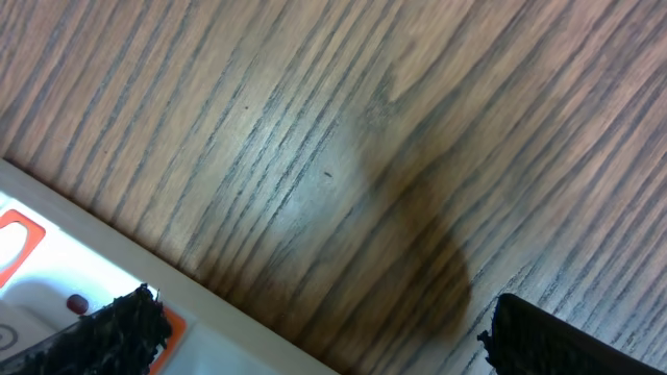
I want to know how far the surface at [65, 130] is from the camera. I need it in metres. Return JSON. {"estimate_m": 0.13}
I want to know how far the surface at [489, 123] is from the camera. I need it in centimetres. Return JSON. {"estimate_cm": 11}
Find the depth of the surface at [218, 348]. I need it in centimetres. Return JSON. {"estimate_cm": 10}
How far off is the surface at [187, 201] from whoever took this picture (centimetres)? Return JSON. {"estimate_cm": 12}
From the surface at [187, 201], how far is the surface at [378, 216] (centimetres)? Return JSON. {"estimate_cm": 7}
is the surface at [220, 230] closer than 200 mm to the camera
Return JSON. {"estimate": true}
